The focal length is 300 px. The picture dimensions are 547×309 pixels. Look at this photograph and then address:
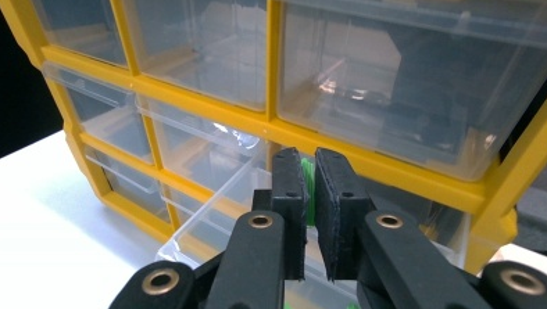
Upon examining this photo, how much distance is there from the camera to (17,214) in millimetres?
397

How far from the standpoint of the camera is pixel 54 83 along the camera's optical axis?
0.297 metres

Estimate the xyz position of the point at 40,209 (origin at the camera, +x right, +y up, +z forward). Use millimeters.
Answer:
(-307, -74, 403)

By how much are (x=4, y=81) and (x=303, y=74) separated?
738 mm

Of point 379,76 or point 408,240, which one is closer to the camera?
point 408,240

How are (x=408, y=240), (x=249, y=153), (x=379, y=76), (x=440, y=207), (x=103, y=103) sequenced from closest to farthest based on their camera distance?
(x=408, y=240)
(x=379, y=76)
(x=440, y=207)
(x=249, y=153)
(x=103, y=103)

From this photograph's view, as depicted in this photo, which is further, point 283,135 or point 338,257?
point 283,135

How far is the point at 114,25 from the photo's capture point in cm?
21.6

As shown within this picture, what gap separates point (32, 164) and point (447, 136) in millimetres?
567

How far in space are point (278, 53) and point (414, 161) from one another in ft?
0.291

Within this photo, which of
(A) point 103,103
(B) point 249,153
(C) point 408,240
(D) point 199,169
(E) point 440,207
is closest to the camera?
(C) point 408,240

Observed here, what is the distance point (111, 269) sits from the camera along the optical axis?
0.337 m

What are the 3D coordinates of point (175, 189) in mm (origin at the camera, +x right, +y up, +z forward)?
(-91, -32, 284)

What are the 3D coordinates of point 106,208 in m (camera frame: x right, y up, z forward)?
(-0.223, -0.072, 0.405)

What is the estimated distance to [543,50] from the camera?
4.04 inches

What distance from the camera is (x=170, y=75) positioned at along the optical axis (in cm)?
21.6

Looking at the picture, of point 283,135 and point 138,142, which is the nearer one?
point 283,135

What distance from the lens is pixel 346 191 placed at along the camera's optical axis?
8.1 cm

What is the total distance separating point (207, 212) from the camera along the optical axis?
143 millimetres

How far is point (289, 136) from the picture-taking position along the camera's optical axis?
17.7 centimetres

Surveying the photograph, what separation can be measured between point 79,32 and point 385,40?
0.249 metres

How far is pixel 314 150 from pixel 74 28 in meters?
0.231
